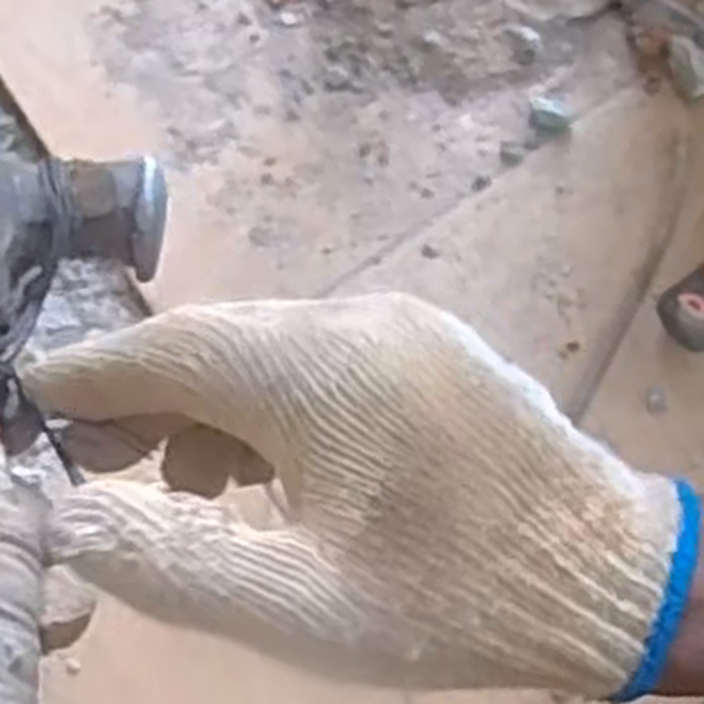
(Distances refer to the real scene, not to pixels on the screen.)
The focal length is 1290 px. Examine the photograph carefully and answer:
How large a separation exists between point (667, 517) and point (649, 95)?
1.444ft

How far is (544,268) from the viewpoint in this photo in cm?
69.1

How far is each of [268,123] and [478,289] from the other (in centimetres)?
16.1

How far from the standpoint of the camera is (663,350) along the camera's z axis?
0.66 metres

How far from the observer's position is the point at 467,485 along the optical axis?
11.67 inches

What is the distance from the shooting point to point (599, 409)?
65.7 centimetres

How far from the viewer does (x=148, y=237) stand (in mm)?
359

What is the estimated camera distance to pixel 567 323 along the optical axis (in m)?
0.68

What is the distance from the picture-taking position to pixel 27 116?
2.557 feet

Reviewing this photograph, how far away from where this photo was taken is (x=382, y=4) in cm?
74.7

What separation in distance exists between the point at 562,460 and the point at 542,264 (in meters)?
0.39

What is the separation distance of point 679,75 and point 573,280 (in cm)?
13.0

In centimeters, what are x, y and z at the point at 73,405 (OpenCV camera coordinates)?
(-6.9, 1.4, 33.6)

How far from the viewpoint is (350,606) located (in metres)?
0.29

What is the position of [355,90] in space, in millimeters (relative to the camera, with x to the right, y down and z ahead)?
(3, -149, 743)

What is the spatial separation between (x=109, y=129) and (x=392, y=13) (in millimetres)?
176

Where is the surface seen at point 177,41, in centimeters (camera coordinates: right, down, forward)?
(-10.0, -18.1, 77.3)
